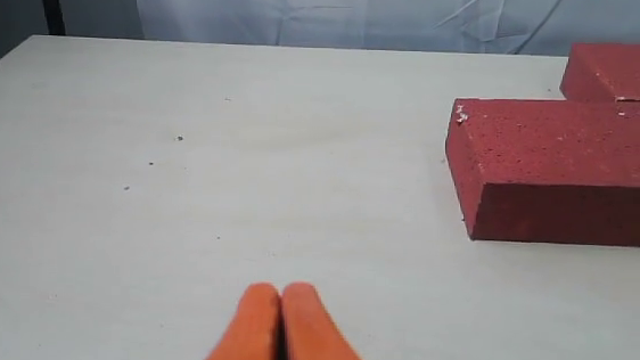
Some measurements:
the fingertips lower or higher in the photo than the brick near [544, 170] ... Lower.
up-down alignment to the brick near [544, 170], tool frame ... Down by 5 centimetres.
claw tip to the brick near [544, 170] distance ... 31 centimetres.
